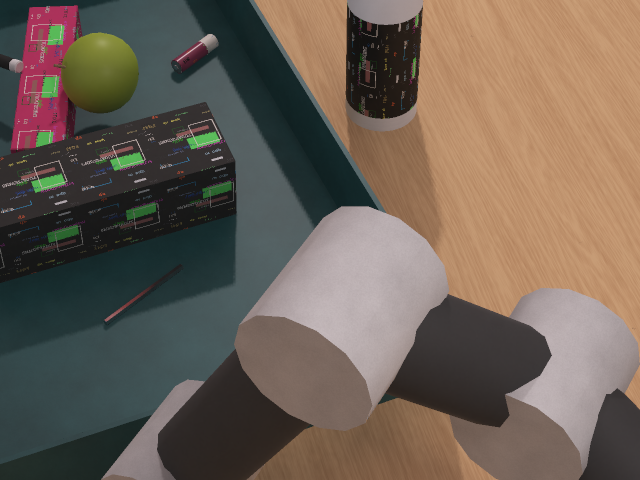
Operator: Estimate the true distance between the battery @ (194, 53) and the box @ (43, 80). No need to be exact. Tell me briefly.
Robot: Approximately 0.15m.
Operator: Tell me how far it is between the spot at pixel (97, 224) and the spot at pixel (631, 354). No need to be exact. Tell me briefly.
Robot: I'd say 0.52m.
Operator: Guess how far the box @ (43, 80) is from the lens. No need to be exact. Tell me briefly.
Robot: It's roughly 1.27m from the lens.
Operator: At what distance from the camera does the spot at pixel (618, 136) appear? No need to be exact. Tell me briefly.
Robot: 1.27m from the camera.
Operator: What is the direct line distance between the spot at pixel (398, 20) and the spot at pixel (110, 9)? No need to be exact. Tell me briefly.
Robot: That's roughly 0.34m.
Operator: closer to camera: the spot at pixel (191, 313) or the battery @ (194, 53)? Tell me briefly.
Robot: The spot at pixel (191, 313) sits closer.
